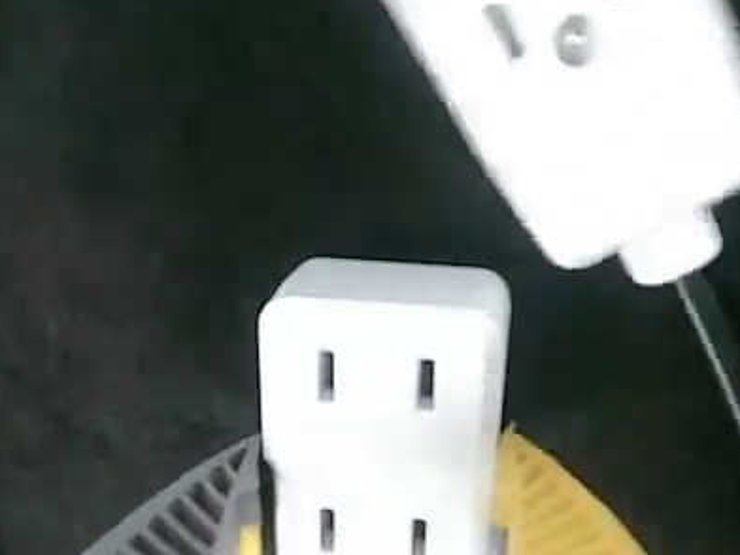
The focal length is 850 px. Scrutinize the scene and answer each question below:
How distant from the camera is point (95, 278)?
0.15 meters

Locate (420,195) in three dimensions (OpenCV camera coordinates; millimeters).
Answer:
(8, -14, 143)

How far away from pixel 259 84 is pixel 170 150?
0.063 ft

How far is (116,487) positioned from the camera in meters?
0.16

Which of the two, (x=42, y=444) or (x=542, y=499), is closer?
(x=542, y=499)

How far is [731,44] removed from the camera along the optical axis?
0.12 m

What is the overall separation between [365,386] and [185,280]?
4.6cm

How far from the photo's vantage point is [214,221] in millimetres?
149

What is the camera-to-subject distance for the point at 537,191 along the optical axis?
12.4 centimetres

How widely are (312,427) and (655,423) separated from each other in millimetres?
61

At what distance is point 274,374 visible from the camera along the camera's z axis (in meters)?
0.12

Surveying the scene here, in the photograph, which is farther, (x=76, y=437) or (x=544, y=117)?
(x=76, y=437)

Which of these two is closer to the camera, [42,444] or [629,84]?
[629,84]

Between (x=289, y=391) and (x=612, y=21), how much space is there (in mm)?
67

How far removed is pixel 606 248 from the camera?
0.411 ft

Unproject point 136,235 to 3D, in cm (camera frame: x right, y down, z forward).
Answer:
(-4.1, -0.7, 15.2)

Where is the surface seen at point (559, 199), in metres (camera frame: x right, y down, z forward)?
(0.027, -0.011, 0.124)

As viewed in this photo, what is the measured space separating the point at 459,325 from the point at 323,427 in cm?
2.6

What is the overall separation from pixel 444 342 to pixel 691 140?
0.04 metres

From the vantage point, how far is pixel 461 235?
0.14 m

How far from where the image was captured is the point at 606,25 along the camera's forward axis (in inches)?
4.56
